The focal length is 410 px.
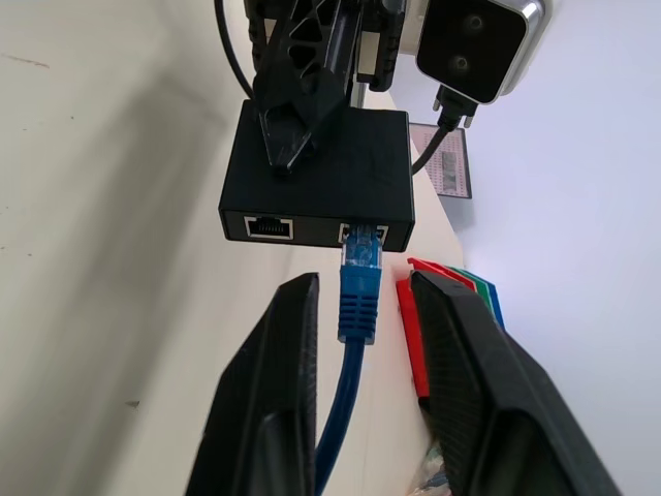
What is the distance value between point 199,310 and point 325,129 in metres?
0.15

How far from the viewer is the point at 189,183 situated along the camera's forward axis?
0.25 m

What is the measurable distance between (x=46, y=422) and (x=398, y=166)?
157mm

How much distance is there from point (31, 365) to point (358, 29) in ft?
0.57

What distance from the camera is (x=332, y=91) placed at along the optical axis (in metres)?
0.12

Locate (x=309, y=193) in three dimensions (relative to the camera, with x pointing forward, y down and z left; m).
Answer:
(0.112, -0.015, 0.004)

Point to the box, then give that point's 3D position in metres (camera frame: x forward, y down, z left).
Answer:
(321,181), at (0.114, -0.019, 0.001)

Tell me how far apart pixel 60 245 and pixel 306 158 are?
0.398ft

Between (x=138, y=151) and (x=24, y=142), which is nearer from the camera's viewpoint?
(x=24, y=142)

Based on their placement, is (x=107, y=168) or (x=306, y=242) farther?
(x=107, y=168)

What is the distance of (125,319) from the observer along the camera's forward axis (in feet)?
0.61

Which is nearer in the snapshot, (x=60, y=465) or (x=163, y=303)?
(x=60, y=465)

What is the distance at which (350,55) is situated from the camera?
135 mm

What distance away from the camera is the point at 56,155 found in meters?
0.18

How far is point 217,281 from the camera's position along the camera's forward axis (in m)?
0.24

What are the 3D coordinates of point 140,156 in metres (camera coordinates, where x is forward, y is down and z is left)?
(0.219, -0.049, 0.100)

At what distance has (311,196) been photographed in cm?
11.2

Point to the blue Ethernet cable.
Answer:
(358, 295)

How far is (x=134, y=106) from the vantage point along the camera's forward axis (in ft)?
0.73
